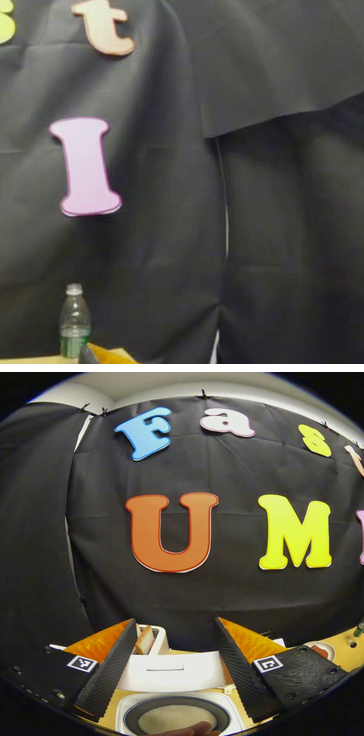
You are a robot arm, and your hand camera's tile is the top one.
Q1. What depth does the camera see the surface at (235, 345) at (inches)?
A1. 38 in

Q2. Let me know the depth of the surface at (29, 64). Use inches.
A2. 36 in

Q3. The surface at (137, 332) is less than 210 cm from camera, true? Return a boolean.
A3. true

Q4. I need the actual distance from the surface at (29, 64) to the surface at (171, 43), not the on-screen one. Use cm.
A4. 56 cm

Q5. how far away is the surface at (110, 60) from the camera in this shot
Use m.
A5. 1.06 m

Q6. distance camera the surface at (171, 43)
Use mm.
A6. 1220 mm

